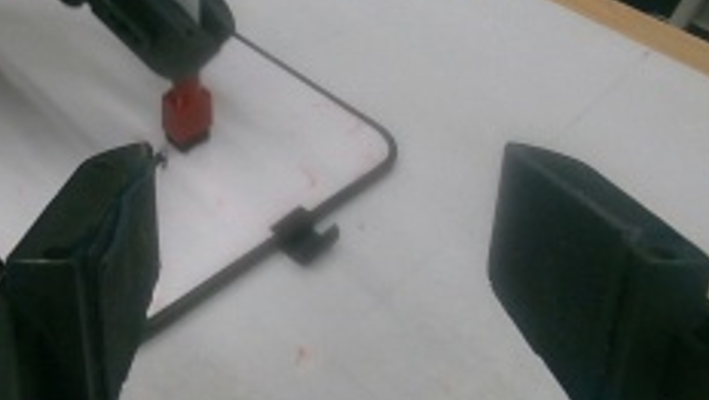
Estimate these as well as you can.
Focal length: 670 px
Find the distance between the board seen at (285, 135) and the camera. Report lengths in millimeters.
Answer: 273 mm
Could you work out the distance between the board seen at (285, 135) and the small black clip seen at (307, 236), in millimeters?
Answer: 57 mm
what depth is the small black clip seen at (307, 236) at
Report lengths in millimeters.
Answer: 233 mm
